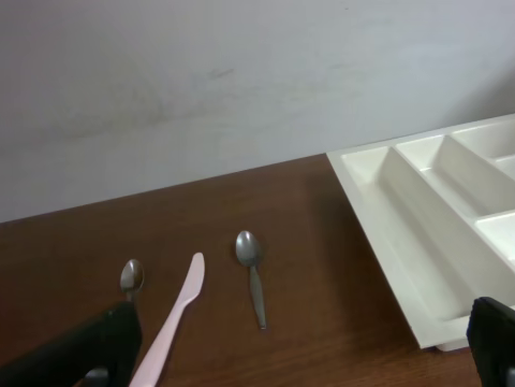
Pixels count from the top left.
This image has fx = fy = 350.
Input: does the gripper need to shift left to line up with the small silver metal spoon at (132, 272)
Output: Yes.
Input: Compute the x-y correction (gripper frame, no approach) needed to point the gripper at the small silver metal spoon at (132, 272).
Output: The gripper should go 20.1 cm left and 18.5 cm down.
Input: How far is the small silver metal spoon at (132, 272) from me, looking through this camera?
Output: Close to 40.0 cm.
